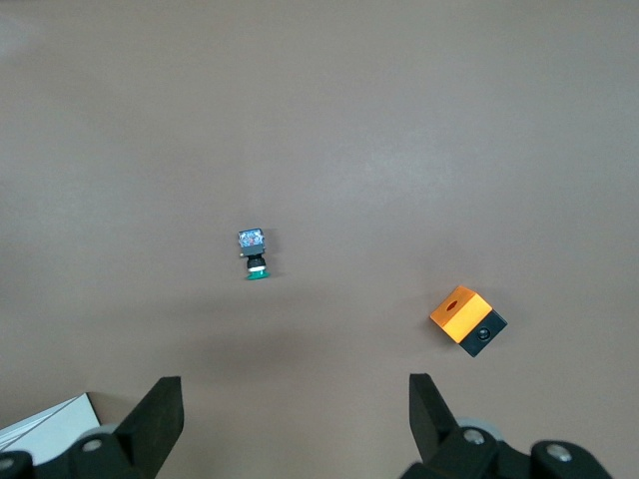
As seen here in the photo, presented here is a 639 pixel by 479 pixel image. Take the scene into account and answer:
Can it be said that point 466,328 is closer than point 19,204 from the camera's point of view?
Yes

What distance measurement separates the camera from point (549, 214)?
0.613 meters

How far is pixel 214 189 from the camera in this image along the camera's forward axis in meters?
0.624

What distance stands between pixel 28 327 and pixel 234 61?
56.0 cm

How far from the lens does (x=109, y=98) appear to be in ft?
2.028

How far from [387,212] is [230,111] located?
0.981 ft

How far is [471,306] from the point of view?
0.551 metres

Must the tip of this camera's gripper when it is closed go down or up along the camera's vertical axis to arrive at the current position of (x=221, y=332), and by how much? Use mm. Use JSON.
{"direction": "down", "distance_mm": 92}

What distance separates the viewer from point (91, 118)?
0.621m

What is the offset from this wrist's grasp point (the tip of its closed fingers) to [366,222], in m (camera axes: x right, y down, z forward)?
(0.083, -0.090, 0.457)

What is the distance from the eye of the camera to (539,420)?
63.6cm

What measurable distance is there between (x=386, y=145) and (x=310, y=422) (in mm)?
475

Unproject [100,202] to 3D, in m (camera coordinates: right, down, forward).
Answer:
(-0.364, -0.064, 0.629)

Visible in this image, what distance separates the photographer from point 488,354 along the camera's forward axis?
0.631m

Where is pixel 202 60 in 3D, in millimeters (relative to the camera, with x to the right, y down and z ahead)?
(-191, -288, 610)

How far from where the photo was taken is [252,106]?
2.013 feet

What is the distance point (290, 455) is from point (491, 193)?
549mm

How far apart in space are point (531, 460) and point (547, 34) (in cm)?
69.0

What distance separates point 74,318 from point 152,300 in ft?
0.452

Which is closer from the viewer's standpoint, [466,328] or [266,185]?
[466,328]

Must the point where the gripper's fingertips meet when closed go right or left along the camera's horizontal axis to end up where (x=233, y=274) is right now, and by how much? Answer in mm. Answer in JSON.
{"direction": "left", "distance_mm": 134}

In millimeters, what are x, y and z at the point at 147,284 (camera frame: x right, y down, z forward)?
(-289, 72, 636)

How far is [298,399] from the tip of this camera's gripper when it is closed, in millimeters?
523

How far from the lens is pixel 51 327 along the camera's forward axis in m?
0.644
